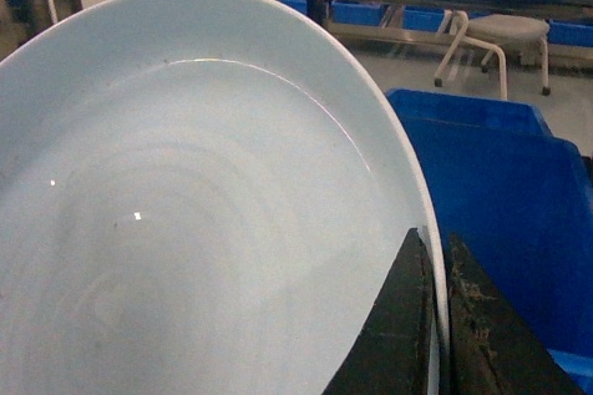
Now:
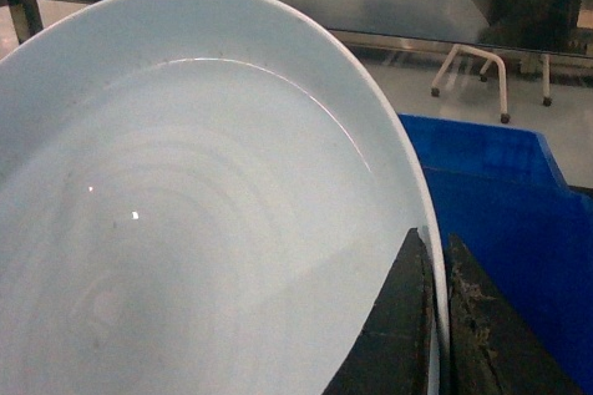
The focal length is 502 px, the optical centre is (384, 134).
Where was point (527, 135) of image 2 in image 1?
[524, 107]
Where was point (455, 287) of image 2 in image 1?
on the gripper
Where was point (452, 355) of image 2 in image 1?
on the gripper
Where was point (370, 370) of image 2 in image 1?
on the gripper
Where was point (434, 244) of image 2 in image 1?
on the gripper
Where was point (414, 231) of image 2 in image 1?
on the gripper
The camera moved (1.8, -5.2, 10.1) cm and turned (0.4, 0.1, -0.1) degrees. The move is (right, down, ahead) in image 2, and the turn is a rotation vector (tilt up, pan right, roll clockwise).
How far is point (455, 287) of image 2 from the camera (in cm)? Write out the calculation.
Match in image 1: it moves with the camera, so can't triangulate
Depth ≈ 8.0 cm
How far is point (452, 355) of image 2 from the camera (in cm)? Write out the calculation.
Match in image 1: it moves with the camera, so can't triangulate
Depth ≈ 8.1 cm
